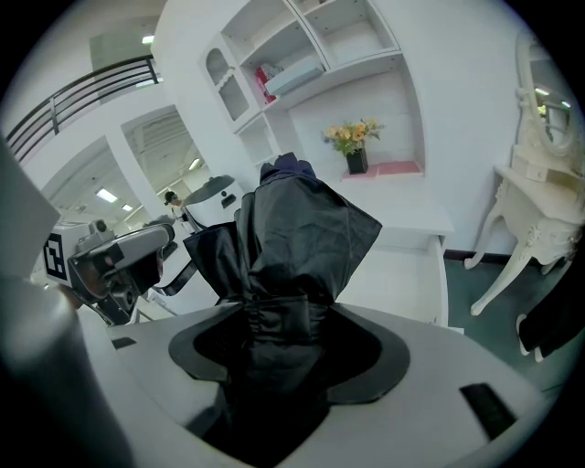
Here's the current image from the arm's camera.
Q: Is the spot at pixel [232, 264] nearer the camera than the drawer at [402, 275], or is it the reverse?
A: spot at pixel [232, 264]
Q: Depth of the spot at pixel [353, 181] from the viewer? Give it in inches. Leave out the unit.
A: 25.5
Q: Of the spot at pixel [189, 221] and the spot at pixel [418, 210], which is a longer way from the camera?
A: spot at pixel [189, 221]
